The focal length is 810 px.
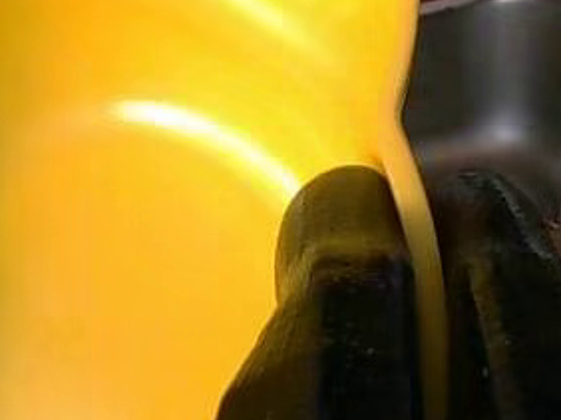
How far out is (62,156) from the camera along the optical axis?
0.141m

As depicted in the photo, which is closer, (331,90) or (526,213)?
(526,213)

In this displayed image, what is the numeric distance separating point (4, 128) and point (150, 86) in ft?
0.082

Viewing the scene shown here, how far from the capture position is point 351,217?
0.082 m

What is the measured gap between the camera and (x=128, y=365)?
0.132 metres

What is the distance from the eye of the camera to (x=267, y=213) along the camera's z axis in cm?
13.6

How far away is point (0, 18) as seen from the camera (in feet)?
0.426

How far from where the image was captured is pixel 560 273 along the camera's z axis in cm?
7.3

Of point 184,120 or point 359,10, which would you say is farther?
point 184,120

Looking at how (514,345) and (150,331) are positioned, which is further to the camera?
(150,331)

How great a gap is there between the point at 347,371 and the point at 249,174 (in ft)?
0.257

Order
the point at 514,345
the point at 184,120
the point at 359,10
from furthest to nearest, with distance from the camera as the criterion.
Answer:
the point at 184,120 > the point at 359,10 > the point at 514,345

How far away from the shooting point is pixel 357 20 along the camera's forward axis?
0.116 meters

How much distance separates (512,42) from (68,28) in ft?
1.765

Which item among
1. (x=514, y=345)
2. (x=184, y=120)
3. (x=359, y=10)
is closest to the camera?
(x=514, y=345)

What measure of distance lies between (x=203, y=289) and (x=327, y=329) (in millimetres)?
70

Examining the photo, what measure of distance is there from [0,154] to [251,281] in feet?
0.158

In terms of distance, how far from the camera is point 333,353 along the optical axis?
0.210 ft

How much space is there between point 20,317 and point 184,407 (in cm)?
3.2

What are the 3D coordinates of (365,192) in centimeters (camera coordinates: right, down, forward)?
(0.9, -0.2, 8.6)

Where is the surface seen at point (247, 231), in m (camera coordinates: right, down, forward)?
(-0.005, 0.003, 0.136)

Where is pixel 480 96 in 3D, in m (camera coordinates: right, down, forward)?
(0.165, -0.094, 0.646)

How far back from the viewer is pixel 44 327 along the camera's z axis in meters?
0.136
